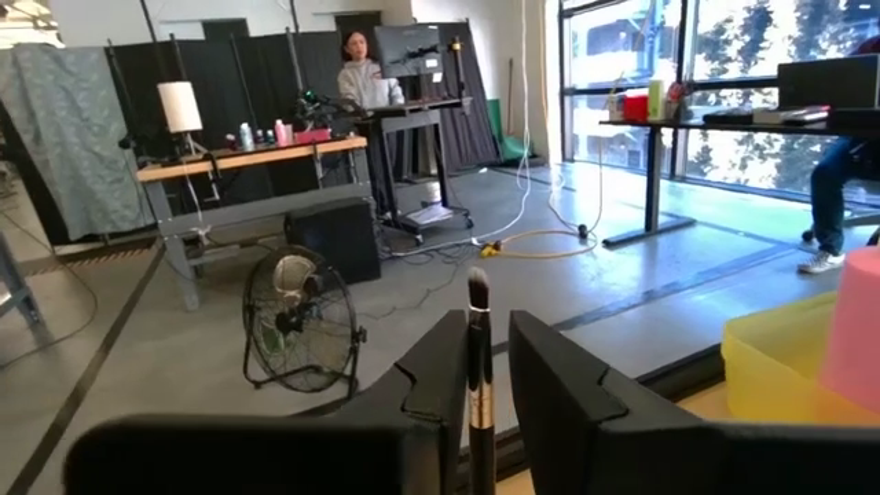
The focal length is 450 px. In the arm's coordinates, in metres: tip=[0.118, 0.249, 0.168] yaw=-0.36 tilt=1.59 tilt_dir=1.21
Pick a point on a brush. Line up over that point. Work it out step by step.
Brush: at (481, 431)
Where the gripper would land: (485, 329)
Error right in the picture ≈ -0.003 m
Error up in the picture ≈ -0.012 m
Picture right, in the arm's axes = (cos(yaw), sin(yaw)) = (cos(-0.36), sin(-0.36)) = (0.936, -0.352)
Picture up, in the arm's axes = (-sin(yaw), cos(yaw)) = (0.352, 0.936)
Move = error right × picture right + error up × picture up = -0.003 × (0.936, -0.352) + (-0.012) × (0.352, 0.936) = (-0.007, -0.010) m
Target = tip + move = (0.118, 0.249) + (-0.007, -0.010) = (0.111, 0.239) m
Length of the move = √((-0.007)² + (-0.010)²) = 0.012 m
Lined up before the move (within 0.02 m)? 0.012 < 0.02, so yes
